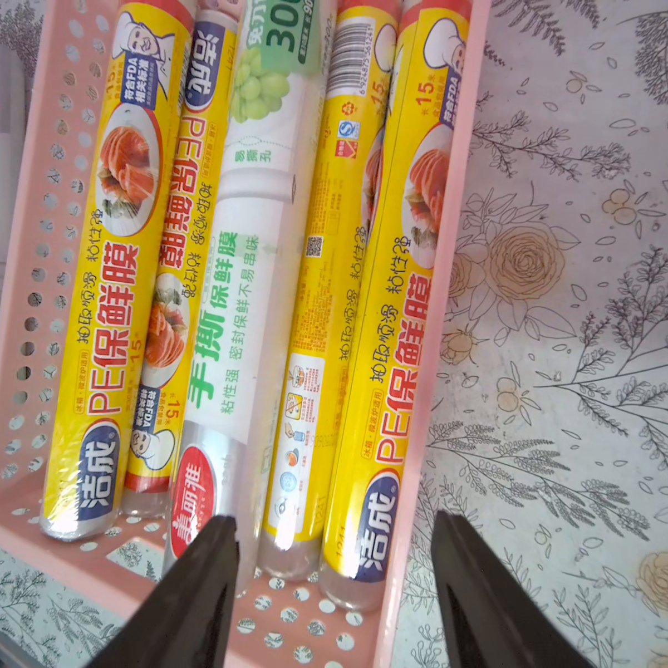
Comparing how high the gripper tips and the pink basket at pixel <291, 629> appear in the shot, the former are higher.
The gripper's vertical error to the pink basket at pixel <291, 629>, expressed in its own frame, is 113 millimetres down.
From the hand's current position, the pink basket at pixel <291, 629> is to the left.
